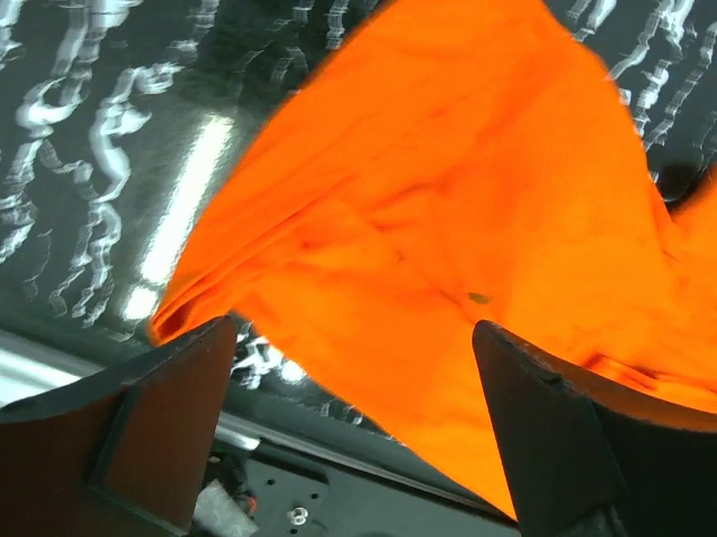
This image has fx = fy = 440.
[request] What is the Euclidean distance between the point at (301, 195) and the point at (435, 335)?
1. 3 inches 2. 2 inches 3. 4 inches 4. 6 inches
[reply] 4.
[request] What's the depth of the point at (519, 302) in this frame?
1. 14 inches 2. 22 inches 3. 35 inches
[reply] 1.
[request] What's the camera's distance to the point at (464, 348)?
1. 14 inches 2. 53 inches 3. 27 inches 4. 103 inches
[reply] 1.
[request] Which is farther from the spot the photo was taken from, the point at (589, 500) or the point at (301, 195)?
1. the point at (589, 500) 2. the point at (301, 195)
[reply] 2.
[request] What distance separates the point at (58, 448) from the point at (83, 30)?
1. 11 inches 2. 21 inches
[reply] 1.
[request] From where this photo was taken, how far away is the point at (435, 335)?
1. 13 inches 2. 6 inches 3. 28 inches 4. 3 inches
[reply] 1.
